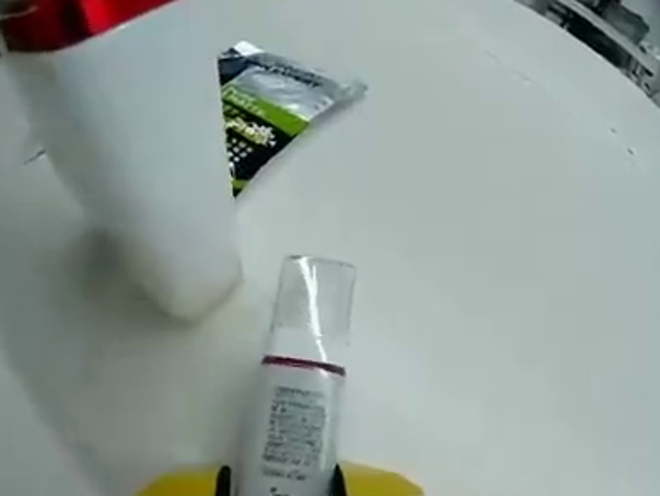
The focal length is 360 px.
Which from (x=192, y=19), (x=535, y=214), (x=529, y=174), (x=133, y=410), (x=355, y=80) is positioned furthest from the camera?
(x=355, y=80)

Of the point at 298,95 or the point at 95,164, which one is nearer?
the point at 95,164

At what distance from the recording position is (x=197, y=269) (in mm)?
115

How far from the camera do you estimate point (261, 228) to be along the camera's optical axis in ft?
0.557

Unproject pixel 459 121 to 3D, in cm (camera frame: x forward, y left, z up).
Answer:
(24.8, -9.6, 9.6)

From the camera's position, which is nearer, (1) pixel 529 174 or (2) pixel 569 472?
(2) pixel 569 472

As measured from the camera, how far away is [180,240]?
99 millimetres

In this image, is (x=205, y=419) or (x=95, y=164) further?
(x=205, y=419)

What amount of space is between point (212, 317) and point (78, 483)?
9.1 centimetres

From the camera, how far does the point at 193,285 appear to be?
0.120m

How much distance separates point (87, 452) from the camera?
0.102 meters

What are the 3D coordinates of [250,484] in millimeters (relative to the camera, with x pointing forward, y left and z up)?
(85, 21, -66)

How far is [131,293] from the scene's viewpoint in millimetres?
143

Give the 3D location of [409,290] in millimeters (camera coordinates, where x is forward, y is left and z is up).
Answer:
(162, -36, -18)

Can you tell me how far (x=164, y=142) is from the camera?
74 millimetres

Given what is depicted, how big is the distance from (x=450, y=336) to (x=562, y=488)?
3.84 inches

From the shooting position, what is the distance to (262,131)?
0.205 m

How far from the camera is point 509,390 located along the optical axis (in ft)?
0.466

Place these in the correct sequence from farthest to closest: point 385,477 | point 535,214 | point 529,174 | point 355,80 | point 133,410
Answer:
point 355,80 → point 529,174 → point 535,214 → point 133,410 → point 385,477

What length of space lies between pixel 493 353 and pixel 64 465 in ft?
0.631

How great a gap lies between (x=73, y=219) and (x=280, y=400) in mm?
151

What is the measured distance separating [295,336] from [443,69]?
0.292 metres

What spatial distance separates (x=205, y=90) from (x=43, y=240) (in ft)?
0.480
